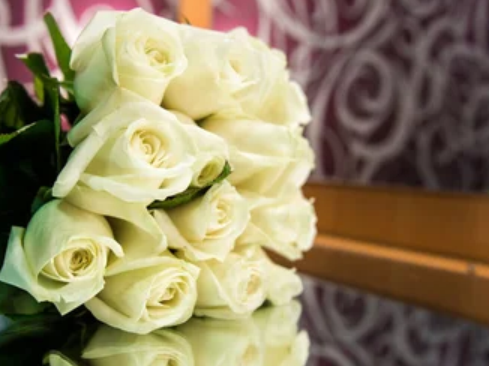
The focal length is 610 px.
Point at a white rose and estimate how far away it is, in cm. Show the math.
Location: (129, 152)
Edges: (71, 153), (197, 150)
Size in the image = √((197 - 71)² + (153 - 150)²) = 126 px
True size ≈ 6.0 cm
Depth = focal length · true size / size in the image = 610 · 6.0 / 126 = 29.0 cm
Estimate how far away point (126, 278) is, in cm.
30.1
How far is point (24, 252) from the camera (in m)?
0.283
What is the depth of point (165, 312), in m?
0.298
